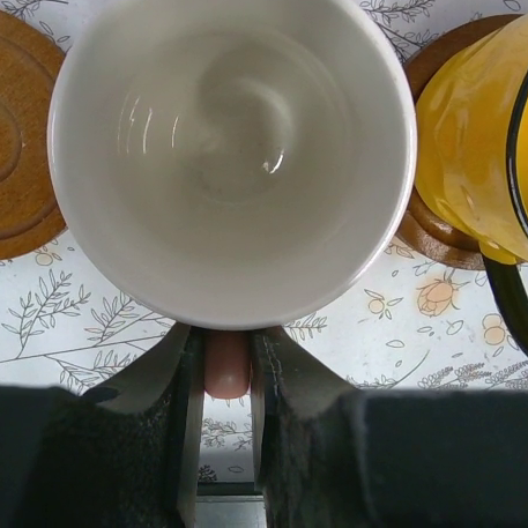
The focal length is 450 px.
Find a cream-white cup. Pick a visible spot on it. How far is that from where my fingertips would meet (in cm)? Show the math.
Where the fingertips would meet: pixel (228, 312), depth ≈ 14.9 cm
Cream-white cup: pixel (232, 134), depth ≈ 15.0 cm
Forward = object depth − fingertip depth = 15.0 − 14.9 = 0.1 cm
Right of the fingertips ≈ 0.1 cm
Down from the fingertips ≈ -5.9 cm
Total distance = √(forward² + right² + down²) = √(0.1² + 0.1² + (-5.9)²) = 5.9 cm
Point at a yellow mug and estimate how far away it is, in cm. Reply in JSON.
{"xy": [507, 163], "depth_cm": 11.7}
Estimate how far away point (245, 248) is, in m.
0.130
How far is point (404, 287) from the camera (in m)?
0.222
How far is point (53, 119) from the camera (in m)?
0.096
